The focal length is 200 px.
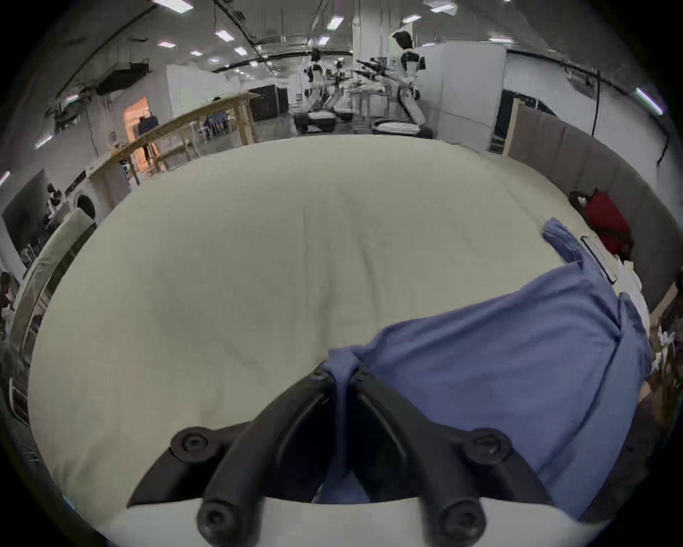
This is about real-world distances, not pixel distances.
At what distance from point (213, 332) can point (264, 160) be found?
1.607 feet

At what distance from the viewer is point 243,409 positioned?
105 mm

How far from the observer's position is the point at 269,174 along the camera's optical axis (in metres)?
0.376

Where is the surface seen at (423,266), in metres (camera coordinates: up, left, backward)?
(0.008, -0.082, -0.192)

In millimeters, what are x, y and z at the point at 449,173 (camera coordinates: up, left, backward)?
(237, -253, -396)

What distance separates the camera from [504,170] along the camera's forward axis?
0.528 meters

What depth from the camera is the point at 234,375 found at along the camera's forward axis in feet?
0.394

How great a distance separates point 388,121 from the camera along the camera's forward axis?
185.5 centimetres

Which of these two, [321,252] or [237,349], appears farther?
[321,252]

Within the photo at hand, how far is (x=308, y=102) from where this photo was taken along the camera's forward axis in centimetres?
249.8

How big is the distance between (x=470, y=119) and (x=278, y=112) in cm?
664.8

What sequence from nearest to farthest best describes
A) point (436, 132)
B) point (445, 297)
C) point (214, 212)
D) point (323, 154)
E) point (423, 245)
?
point (445, 297), point (423, 245), point (214, 212), point (323, 154), point (436, 132)

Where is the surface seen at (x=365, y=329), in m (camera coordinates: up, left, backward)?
(-0.041, -0.018, -0.147)

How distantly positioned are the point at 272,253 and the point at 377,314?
12.6cm

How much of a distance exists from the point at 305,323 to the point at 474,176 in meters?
0.528

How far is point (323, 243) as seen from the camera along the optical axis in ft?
0.704

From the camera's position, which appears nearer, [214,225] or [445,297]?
[445,297]

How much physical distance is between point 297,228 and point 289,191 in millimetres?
115

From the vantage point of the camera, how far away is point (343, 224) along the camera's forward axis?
239mm

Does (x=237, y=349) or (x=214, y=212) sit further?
(x=214, y=212)

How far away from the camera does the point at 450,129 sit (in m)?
2.151

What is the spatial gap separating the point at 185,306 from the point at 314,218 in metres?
0.181

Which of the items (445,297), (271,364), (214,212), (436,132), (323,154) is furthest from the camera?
(436,132)
